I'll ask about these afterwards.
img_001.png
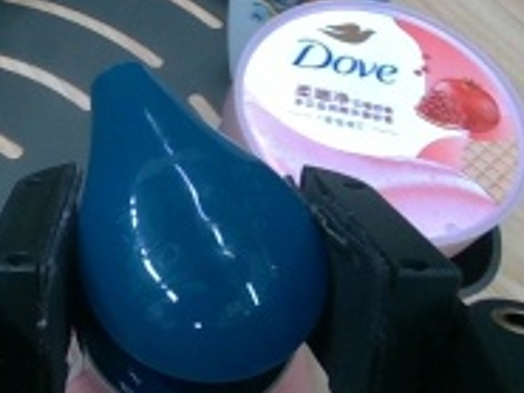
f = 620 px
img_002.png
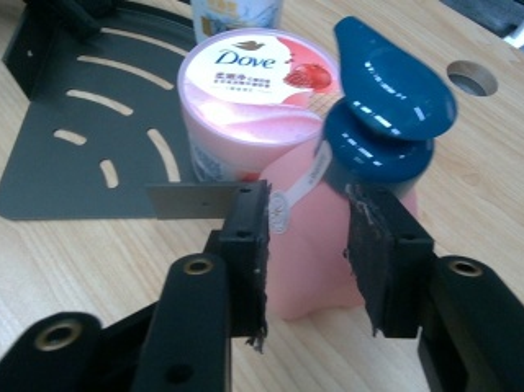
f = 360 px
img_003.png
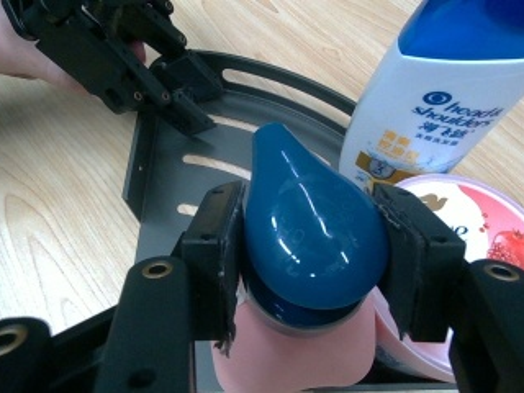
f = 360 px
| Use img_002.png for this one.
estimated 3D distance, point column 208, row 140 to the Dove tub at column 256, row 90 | 0.039 meters |
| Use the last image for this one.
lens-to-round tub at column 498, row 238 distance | 0.164 meters |
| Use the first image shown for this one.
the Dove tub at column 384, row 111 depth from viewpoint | 0.207 meters |
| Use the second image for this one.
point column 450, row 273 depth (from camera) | 0.068 meters |
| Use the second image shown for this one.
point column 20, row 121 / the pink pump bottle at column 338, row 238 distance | 0.251 meters |
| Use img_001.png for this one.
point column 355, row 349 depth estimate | 0.087 meters |
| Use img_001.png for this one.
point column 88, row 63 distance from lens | 0.274 meters |
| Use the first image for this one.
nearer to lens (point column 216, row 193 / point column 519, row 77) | point column 216, row 193 |
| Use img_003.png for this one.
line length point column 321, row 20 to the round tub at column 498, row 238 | 0.270 meters |
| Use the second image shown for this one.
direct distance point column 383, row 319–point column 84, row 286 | 0.183 meters |
